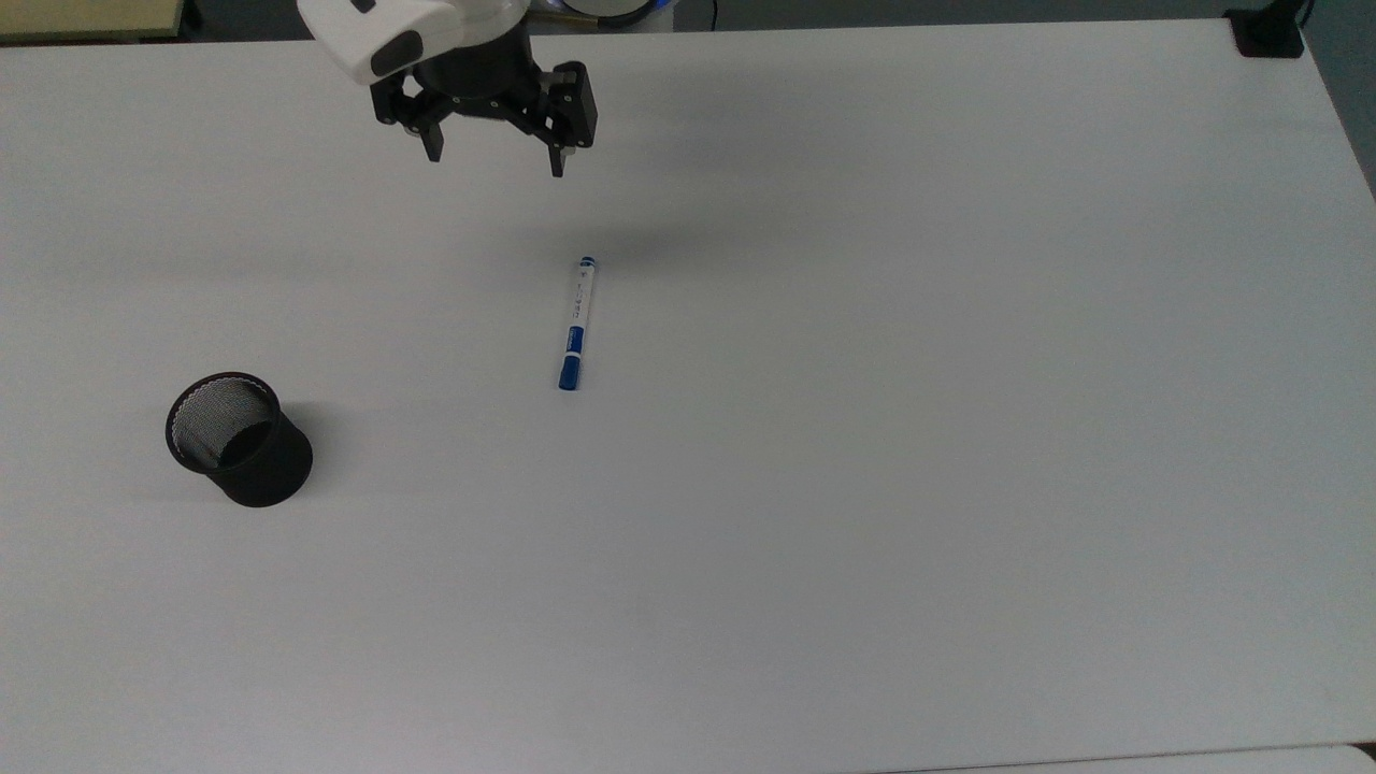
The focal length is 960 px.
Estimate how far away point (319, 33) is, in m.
0.524
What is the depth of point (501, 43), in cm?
57.3
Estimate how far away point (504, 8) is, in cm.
54.3
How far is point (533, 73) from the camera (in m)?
0.633
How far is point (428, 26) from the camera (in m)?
0.526
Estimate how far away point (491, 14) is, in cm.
54.0
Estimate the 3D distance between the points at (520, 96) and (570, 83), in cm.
3.5
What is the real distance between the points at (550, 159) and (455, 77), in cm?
12.4
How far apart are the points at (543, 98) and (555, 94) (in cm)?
3.0
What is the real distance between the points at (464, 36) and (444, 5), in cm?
2.8
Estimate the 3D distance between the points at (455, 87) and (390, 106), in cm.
9.1
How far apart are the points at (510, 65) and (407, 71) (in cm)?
8.8
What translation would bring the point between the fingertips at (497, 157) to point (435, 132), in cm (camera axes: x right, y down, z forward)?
-4.3, -1.5, -1.4
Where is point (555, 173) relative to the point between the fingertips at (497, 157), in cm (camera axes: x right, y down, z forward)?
4.5, 1.4, -0.9
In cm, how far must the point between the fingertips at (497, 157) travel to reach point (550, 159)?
5.1
